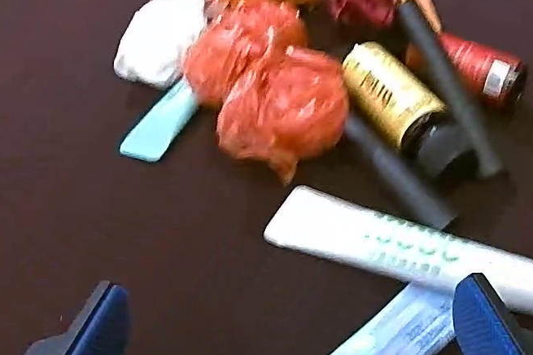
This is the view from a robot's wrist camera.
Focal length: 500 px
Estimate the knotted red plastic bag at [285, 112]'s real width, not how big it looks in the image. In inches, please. Just about 1.6 inches.
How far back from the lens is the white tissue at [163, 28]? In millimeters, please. 220 millimeters.
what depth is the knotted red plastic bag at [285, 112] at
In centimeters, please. It's roughly 16.9 centimeters from the lens.
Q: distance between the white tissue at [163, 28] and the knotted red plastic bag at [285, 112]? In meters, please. My estimate is 0.089 meters.
